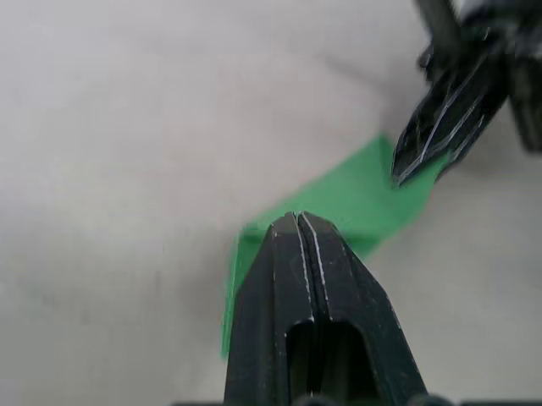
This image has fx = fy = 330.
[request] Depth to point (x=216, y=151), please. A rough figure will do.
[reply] 0.16 metres
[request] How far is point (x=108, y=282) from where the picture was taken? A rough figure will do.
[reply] 0.12 metres
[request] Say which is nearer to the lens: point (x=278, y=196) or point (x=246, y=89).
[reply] point (x=278, y=196)
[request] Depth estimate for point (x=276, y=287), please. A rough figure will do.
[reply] 0.06 metres
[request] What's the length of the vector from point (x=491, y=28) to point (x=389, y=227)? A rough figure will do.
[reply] 0.11 metres
